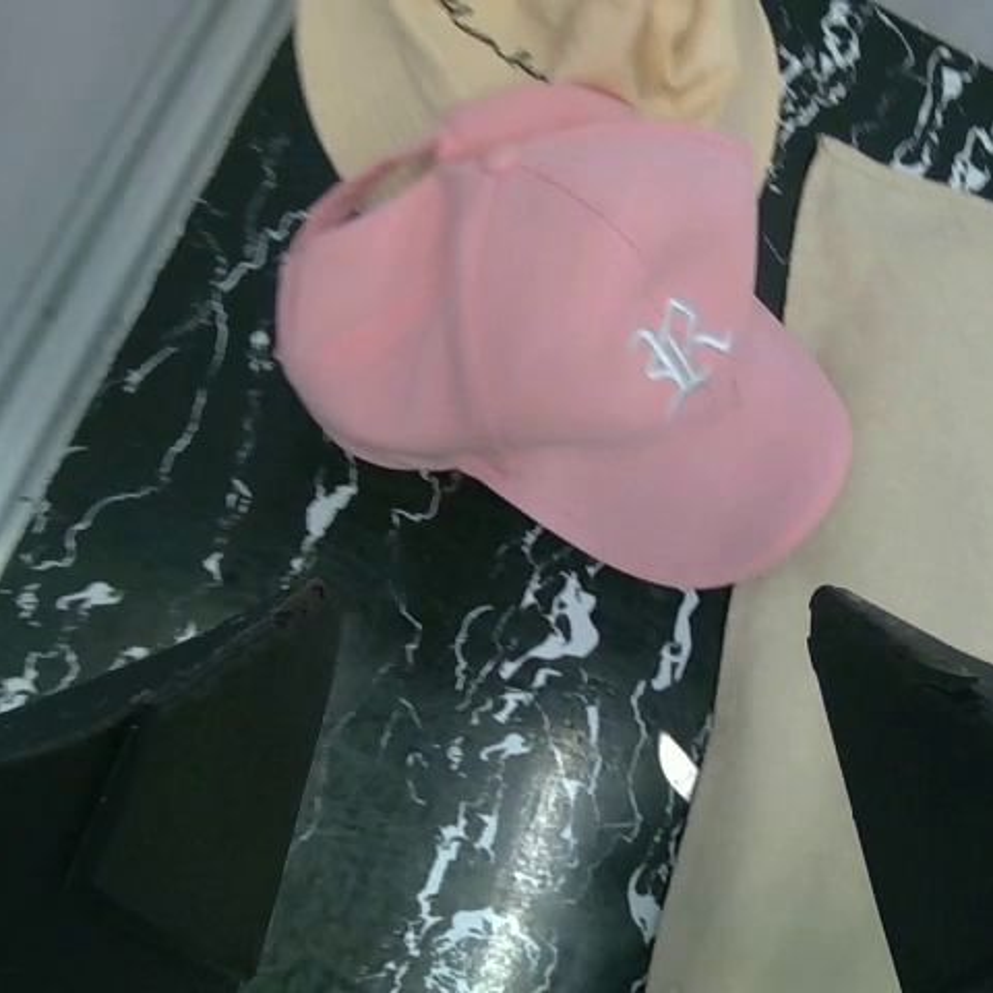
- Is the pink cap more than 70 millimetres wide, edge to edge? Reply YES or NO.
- YES.
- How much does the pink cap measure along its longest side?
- around 268 millimetres
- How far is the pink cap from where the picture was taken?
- About 289 millimetres from the camera.
